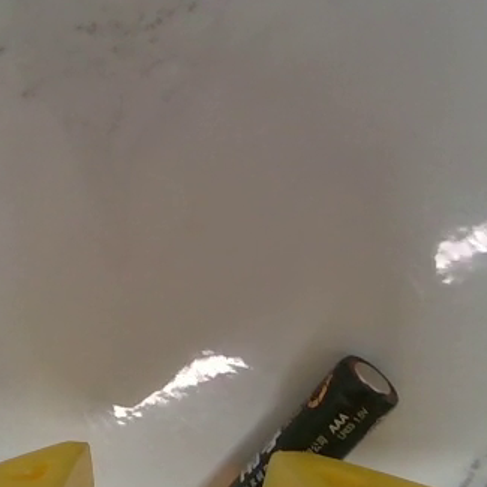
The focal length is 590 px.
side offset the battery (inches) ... 1.0 to the right
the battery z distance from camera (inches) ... 3.4
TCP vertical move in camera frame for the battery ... up
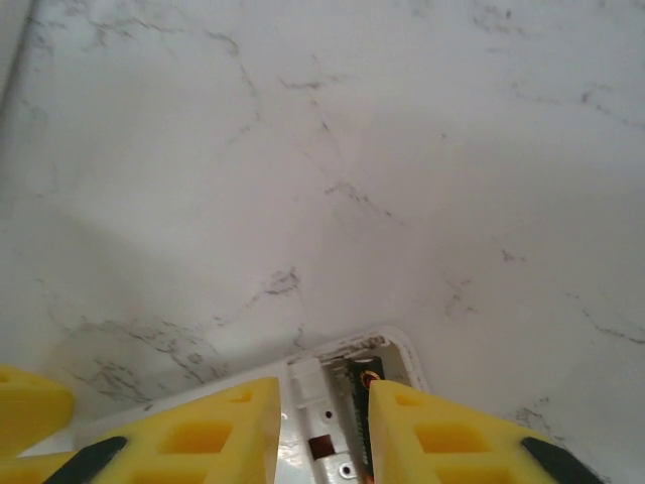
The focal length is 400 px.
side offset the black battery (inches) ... 0.4 to the right
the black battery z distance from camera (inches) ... 4.5
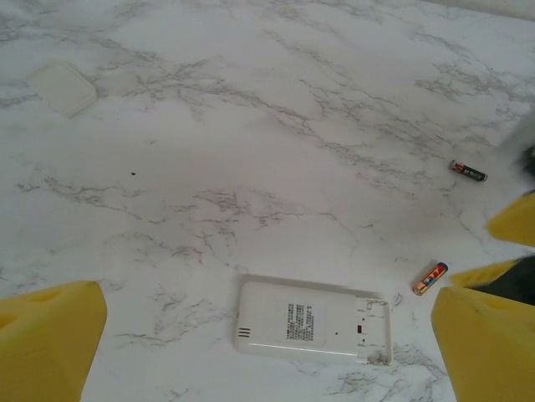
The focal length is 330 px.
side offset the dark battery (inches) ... 8.0 to the right
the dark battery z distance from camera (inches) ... 14.1
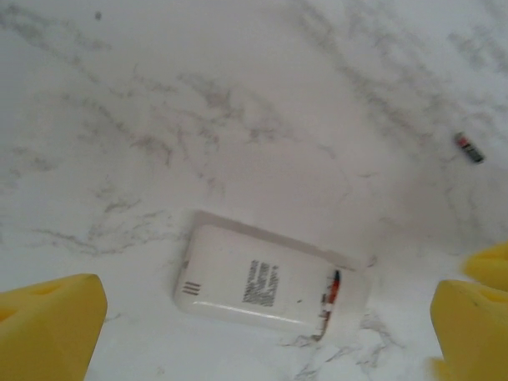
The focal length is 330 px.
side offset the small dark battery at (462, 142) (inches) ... 7.7 to the right
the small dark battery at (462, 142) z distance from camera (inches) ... 13.1
